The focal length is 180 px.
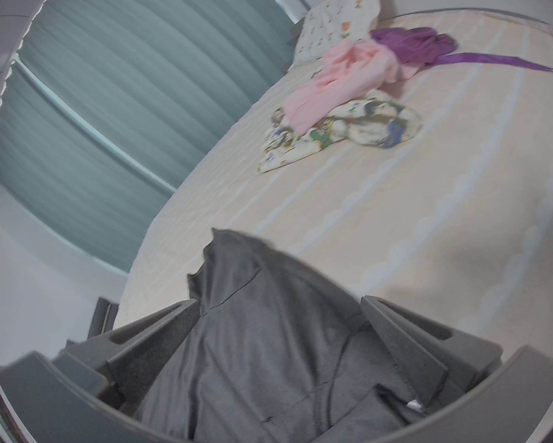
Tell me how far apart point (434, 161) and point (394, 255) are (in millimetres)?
107

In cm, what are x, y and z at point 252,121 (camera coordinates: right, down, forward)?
(-10.8, -44.2, 71.6)

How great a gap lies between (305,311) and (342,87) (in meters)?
0.276

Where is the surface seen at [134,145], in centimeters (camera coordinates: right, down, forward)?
(-119.3, -62.1, 116.1)

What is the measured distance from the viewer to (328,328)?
4.97 inches

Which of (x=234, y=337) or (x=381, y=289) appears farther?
(x=234, y=337)

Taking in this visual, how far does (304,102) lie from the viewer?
0.242m

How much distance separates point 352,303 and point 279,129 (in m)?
0.328

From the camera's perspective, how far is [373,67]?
171mm

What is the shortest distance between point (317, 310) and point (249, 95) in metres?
1.554

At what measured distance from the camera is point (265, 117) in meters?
0.609

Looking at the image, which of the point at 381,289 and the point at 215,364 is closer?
the point at 381,289

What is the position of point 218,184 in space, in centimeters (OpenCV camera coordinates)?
(-17.9, -11.3, 52.6)

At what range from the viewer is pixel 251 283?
0.674 feet

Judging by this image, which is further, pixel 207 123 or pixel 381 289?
pixel 207 123

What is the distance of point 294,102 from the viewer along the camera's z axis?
0.260m

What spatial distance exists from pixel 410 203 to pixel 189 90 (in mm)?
1561

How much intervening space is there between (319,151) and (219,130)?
134.7 cm

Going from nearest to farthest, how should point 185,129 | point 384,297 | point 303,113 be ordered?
point 384,297, point 303,113, point 185,129

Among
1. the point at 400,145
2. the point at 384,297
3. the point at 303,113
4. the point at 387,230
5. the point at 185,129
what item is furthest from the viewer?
the point at 185,129

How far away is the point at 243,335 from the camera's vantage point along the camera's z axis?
0.176m

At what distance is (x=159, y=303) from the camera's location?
0.391 metres

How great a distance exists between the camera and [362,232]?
161 millimetres
